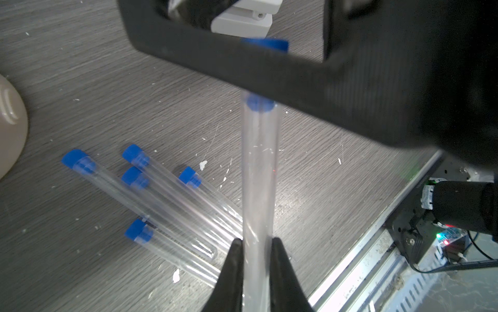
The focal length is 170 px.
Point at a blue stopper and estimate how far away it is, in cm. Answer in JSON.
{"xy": [137, 231], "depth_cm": 16.5}
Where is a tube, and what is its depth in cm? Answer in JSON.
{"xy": [76, 159], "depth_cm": 15.4}
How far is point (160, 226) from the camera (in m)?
0.173
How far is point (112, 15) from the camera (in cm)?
18.4
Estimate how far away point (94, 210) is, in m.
0.160
